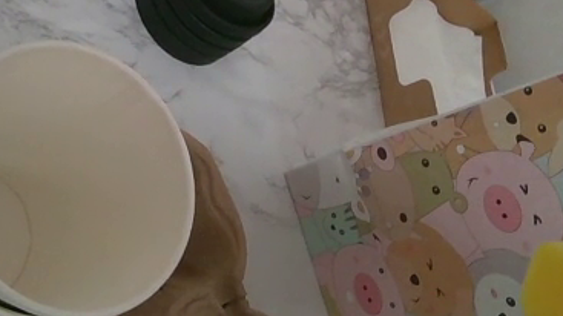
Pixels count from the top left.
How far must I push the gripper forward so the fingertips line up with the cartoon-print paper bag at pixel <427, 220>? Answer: 21.8cm
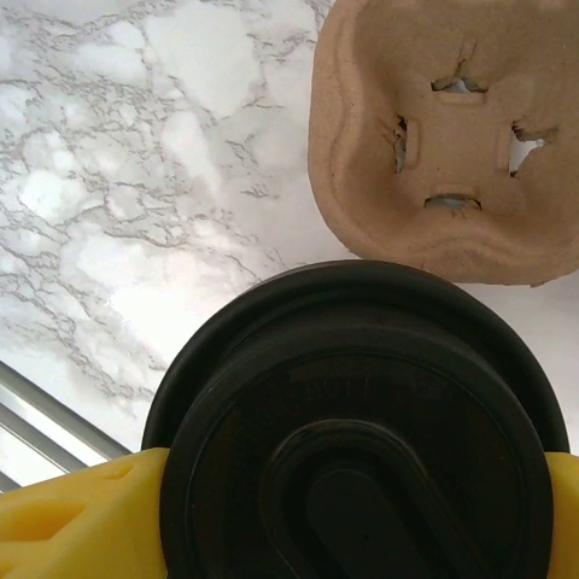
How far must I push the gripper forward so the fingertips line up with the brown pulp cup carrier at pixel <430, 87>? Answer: 13.8cm
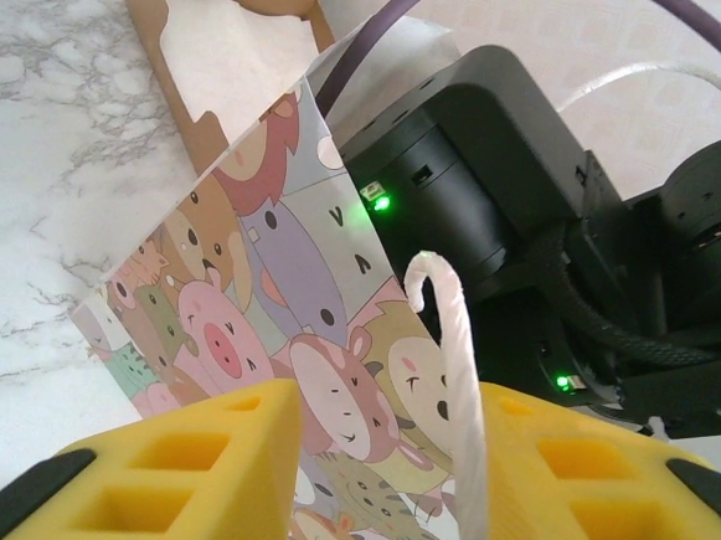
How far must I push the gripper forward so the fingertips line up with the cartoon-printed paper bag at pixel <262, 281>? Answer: 7.5cm
